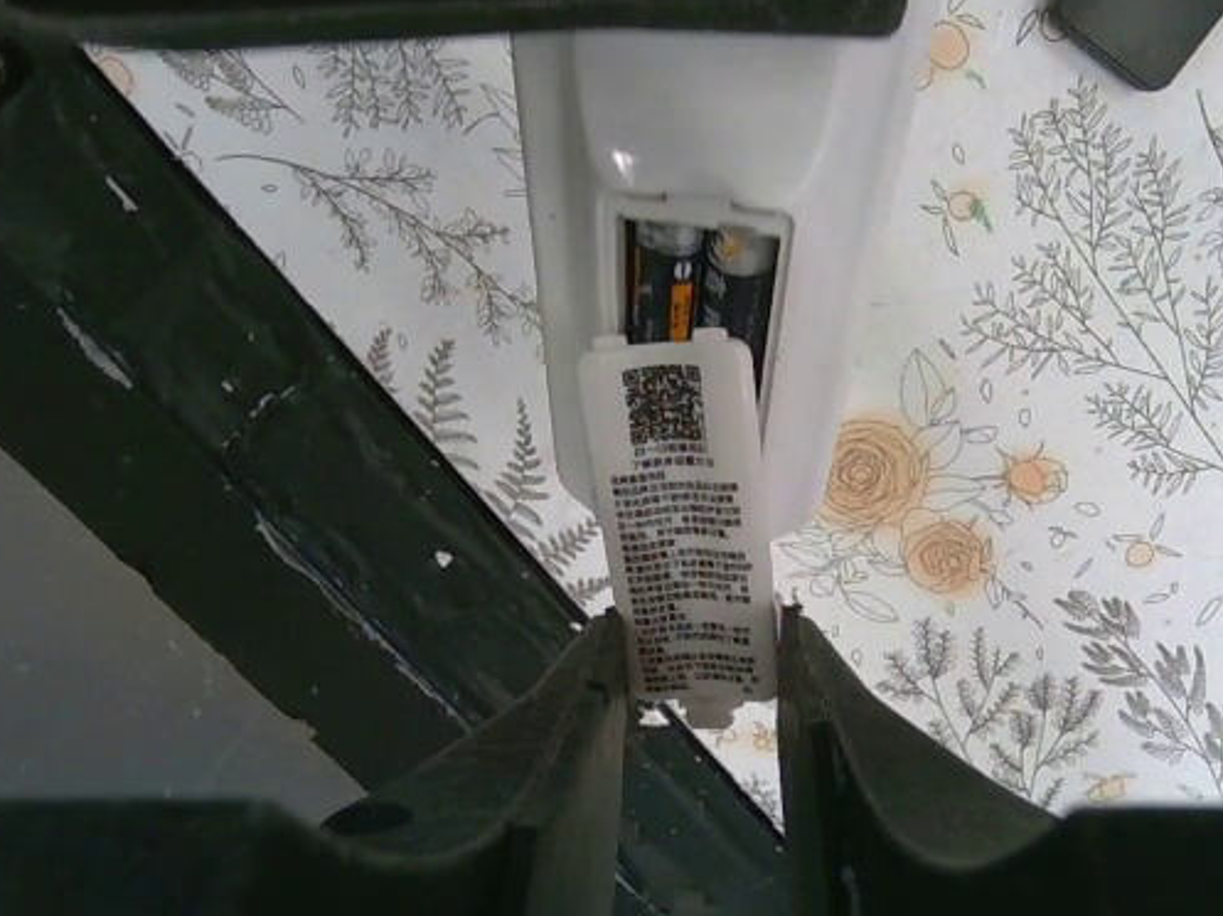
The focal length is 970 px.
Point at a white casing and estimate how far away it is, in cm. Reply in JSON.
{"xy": [705, 131], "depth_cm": 11.2}
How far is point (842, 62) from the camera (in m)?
0.105
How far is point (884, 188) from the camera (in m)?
0.121
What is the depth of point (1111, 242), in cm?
28.2
